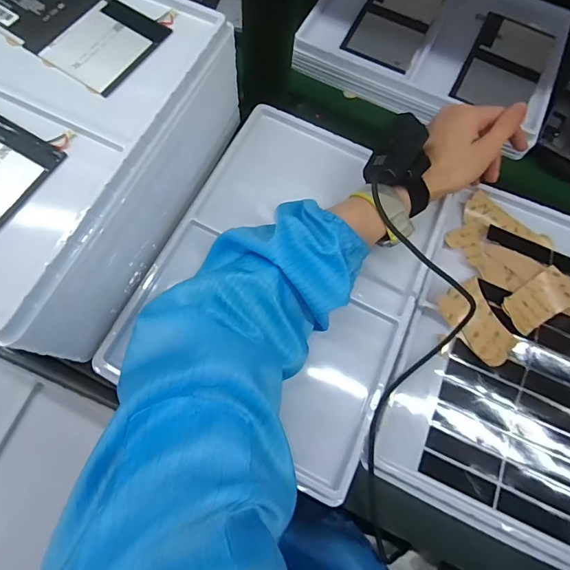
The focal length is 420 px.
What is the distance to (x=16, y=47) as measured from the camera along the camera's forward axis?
0.334 m

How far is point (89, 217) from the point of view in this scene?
30.0 cm

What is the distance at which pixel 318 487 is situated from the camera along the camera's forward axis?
0.375 meters

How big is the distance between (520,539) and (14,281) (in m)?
0.461

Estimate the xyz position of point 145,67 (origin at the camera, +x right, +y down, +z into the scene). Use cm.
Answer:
(-12.4, -19.5, 33.6)

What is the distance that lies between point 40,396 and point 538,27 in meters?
0.820

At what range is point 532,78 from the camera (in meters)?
0.507

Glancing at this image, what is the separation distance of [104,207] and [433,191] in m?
0.295

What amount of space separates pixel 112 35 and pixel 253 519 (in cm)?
38.7

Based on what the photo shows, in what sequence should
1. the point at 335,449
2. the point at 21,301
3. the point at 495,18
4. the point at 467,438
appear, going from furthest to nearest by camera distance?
the point at 495,18 → the point at 467,438 → the point at 335,449 → the point at 21,301

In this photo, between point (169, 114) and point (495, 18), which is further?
point (495, 18)

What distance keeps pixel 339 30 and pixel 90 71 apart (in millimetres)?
340

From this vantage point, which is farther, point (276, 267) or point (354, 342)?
point (354, 342)

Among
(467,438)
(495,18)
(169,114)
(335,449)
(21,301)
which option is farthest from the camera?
(495,18)

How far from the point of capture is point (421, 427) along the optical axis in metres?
0.421

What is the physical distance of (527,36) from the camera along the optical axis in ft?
1.730

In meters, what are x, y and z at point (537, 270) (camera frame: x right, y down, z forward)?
(0.265, -0.021, 0.449)

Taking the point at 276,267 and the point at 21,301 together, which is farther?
the point at 276,267

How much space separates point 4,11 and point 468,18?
0.567 m

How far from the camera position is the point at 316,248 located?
34.3 cm

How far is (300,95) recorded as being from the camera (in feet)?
1.660

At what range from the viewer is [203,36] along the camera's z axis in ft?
1.119

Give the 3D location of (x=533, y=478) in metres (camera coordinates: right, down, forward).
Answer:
(0.225, 0.168, 0.419)
